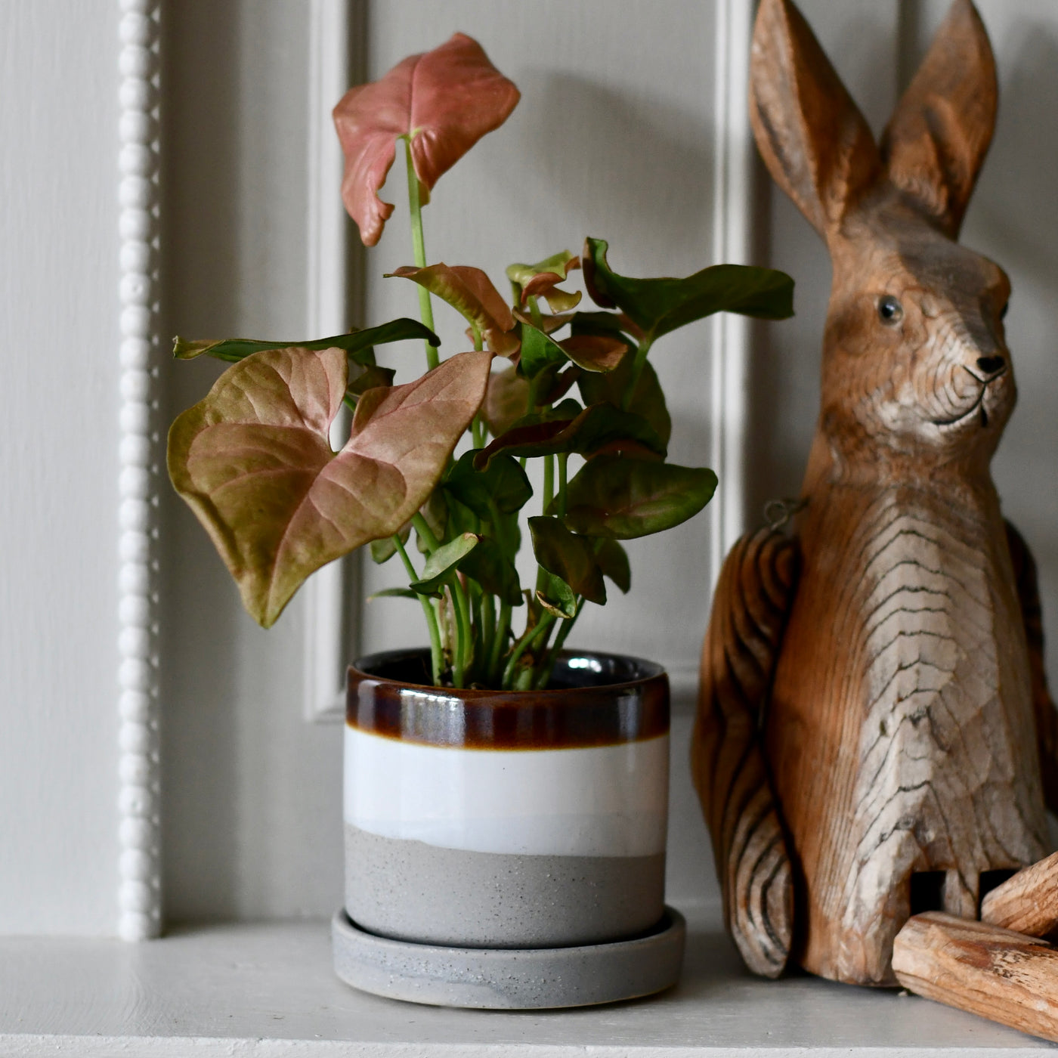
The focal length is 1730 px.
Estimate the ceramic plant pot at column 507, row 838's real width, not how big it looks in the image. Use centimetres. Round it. 12
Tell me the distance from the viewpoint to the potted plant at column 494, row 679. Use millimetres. 689
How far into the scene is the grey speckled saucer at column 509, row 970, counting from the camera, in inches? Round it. 26
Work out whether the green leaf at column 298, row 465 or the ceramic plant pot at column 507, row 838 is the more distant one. ceramic plant pot
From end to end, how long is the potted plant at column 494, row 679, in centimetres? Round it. 36
